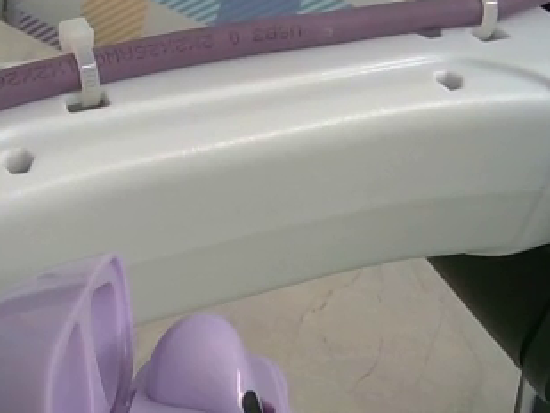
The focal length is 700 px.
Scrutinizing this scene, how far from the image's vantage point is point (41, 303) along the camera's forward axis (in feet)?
0.23

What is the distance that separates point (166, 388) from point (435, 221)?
4.11 inches

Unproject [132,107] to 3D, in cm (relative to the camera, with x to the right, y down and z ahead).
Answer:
(-2.8, -1.9, 13.4)

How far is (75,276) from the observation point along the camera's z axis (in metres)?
0.08

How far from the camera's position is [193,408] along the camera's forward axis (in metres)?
0.08

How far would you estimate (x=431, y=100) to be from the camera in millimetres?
152

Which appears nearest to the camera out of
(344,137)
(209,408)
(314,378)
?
(209,408)

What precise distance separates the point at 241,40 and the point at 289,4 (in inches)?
25.58

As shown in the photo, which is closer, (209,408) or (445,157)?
(209,408)

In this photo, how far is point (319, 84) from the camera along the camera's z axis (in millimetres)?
150

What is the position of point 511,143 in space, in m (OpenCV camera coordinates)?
(0.052, -0.014, 0.162)

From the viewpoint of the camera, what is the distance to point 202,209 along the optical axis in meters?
0.14

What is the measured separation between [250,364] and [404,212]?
8.5cm

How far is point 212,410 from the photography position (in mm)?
80

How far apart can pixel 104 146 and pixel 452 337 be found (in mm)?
543

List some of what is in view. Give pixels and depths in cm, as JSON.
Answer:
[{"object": "seated earbud", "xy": [212, 360], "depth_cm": 8.3}, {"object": "lid", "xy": [38, 387], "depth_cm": 5.9}]

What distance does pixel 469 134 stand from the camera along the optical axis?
0.515ft

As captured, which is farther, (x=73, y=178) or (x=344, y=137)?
(x=344, y=137)
